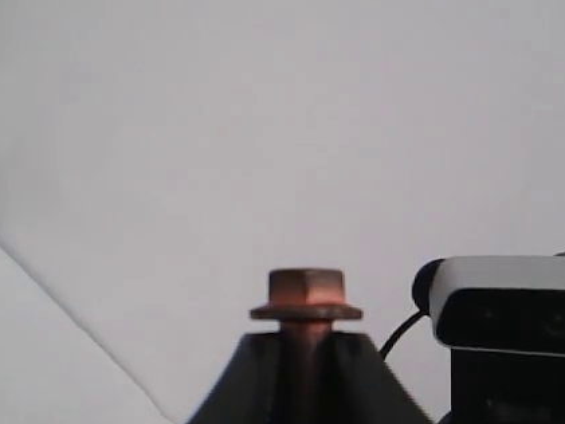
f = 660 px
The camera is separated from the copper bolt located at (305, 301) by 11 centimetres.
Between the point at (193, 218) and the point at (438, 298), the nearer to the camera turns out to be the point at (438, 298).
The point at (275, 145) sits 75 centimetres from the camera.
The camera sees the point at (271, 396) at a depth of 10 centimetres.
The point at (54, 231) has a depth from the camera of 81 centimetres.
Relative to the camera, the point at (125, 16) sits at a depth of 77 centimetres.
